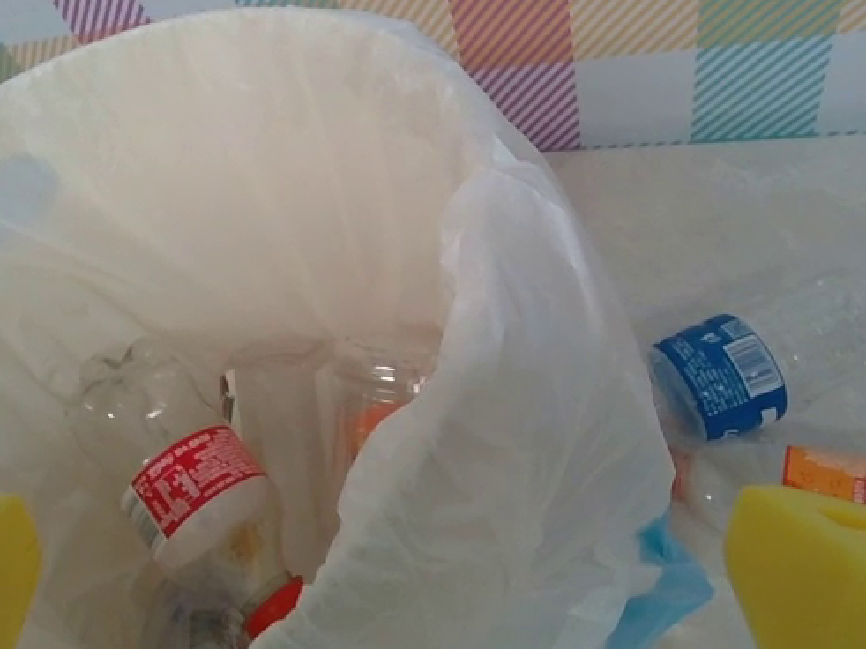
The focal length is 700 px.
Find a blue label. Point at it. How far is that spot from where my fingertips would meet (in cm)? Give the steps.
Where the fingertips would meet: at (378, 526), depth ≈ 9.3 cm
Blue label: at (725, 367), depth ≈ 36.5 cm
Ahead = object depth - fingertip depth = 36.5 - 9.3 = 27.2 cm
Right of the fingertips ≈ 18.9 cm
Down from the fingertips ≈ 1.9 cm
Distance = sqrt(ahead^2 + right^2 + down^2) = sqrt(27.2^2 + 18.9^2 + 1.9^2) = 33.2 cm
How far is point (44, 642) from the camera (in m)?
0.29
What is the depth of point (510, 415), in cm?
13.5
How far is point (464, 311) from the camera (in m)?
0.14
